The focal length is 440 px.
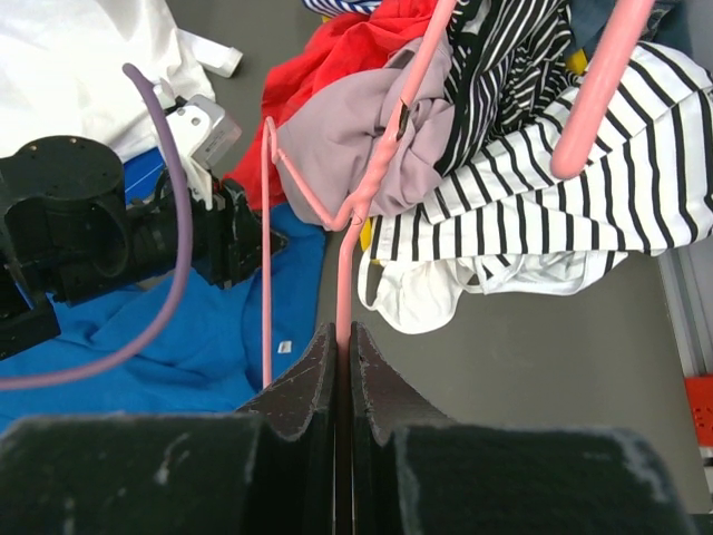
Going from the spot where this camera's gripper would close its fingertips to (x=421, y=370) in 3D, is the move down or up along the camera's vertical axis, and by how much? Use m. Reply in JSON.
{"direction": "down", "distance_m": 0.078}

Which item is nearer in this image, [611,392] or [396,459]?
[396,459]

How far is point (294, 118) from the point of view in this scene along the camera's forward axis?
39.5 cm

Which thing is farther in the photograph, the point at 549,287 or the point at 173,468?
the point at 549,287

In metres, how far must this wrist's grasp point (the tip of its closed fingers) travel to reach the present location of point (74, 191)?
0.195

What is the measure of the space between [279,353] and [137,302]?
15.7 centimetres

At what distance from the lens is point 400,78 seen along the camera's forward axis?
357mm

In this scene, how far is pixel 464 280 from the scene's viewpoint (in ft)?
1.435

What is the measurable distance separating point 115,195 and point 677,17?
545mm

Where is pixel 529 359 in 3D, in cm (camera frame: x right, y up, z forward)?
(16.9, -8.6, 42.3)

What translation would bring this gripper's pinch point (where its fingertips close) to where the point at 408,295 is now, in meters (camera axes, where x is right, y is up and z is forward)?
(0.054, -0.004, 0.277)

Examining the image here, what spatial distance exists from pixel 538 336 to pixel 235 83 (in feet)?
1.501

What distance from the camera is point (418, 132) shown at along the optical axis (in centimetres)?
34.5

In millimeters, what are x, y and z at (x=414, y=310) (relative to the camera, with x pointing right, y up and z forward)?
(58, -39, 433)

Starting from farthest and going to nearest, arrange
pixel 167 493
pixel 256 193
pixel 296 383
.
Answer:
pixel 256 193, pixel 296 383, pixel 167 493

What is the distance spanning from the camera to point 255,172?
492mm

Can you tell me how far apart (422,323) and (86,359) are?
13.82 inches

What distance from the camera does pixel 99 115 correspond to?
493mm

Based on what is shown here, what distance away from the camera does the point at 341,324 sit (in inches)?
5.27

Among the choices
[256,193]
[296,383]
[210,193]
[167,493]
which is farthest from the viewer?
[256,193]

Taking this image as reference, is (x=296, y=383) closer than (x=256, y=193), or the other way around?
(x=296, y=383)

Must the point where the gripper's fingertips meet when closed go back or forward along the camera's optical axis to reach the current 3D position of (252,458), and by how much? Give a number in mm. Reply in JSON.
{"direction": "back", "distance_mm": 117}

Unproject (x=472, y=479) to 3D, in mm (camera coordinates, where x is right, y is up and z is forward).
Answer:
(8, -15, 31)

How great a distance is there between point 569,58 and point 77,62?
536mm

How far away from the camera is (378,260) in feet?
1.305

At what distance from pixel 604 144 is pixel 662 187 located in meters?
0.057

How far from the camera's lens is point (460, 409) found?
16.54 inches
